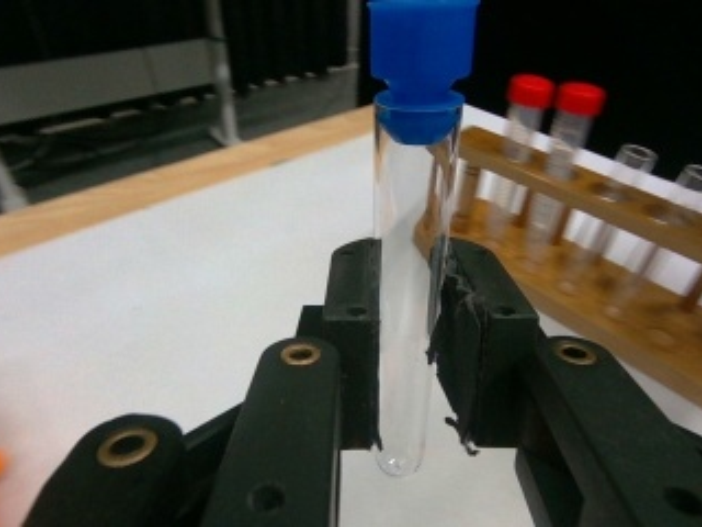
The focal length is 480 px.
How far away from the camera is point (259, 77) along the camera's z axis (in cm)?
231.2

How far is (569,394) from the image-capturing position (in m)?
0.062

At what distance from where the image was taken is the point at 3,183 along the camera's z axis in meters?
1.438

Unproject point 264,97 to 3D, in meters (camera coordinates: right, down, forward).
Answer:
(-0.410, -0.787, 2.275)

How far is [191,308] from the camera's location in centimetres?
30.0

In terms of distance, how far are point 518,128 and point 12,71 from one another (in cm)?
159.4

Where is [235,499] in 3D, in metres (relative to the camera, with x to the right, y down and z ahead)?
(-0.012, 0.024, 0.048)

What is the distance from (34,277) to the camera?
1.043 feet

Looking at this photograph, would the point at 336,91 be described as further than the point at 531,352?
Yes

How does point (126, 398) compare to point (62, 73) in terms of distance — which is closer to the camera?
point (126, 398)

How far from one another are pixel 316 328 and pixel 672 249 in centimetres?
21.8

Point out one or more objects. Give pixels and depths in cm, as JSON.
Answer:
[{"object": "blue cap", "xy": [422, 55], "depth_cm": 6.0}]

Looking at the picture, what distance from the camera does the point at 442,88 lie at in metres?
0.062

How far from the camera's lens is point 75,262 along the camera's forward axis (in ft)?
1.090

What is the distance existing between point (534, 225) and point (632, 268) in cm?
6.4

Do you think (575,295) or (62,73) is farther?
(62,73)

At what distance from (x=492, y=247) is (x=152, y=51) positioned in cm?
160.8

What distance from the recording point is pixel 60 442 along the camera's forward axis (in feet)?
0.747
